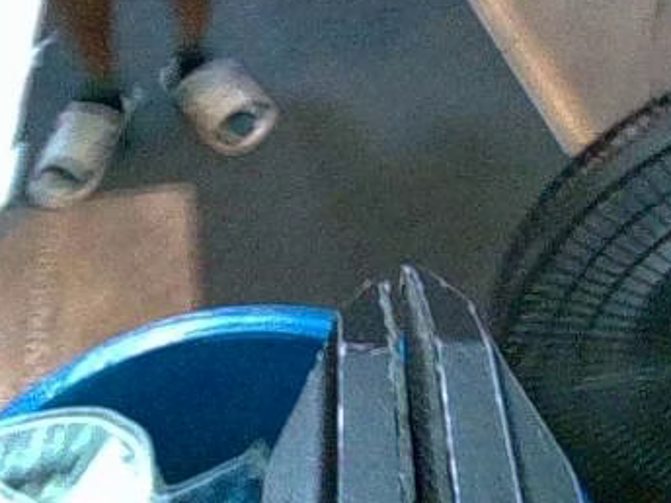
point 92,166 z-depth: 110.3 cm
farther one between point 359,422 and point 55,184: point 55,184
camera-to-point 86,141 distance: 110.3 cm
